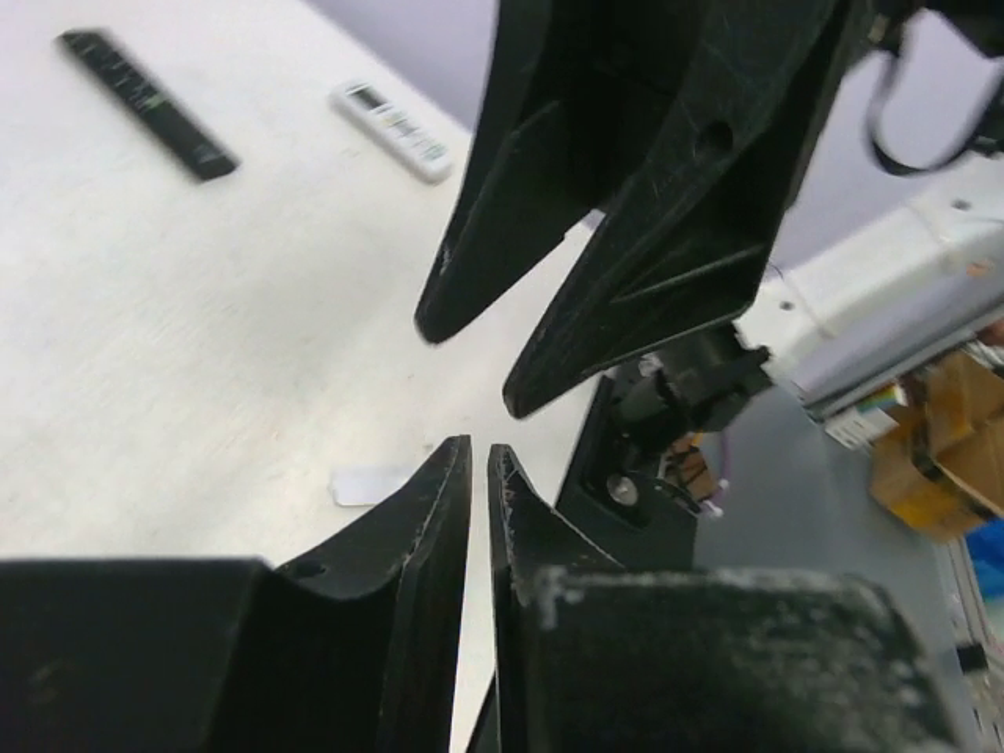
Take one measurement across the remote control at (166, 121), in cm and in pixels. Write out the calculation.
True span ≈ 15.3 cm
Endpoints: (75, 30), (221, 175)
Span in the image = √((221 - 75)² + (175 - 30)²) = 206 px
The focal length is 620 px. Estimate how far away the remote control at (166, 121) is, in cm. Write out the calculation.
Distance = focal length × true span / span in the image = 620 × 15.3 / 206 = 46.0 cm
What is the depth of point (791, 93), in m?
0.130
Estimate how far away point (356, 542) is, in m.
0.086
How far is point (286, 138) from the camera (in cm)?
54.6
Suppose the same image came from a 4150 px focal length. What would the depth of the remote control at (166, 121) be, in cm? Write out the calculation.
Distance = focal length × true span / span in the image = 4150 × 15.3 / 206 = 308.2 cm
